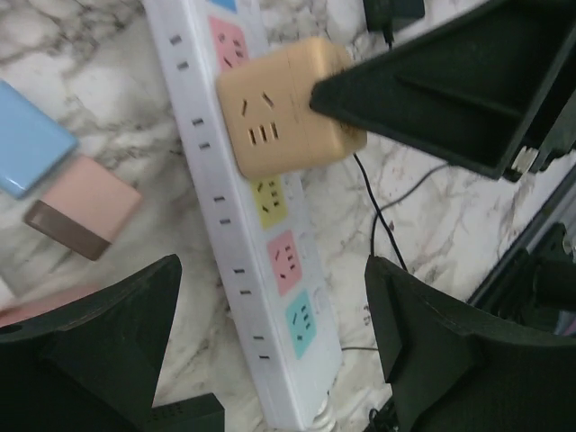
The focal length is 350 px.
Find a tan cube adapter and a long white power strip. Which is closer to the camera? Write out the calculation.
Tan cube adapter: pixel (279, 137), depth ≈ 16.6 cm
Long white power strip: pixel (261, 234), depth ≈ 19.5 cm
Depths: 16.6 < 19.5
Closer to the camera: tan cube adapter
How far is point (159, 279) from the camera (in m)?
0.13
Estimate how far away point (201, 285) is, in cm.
24.3
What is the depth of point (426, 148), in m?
0.14
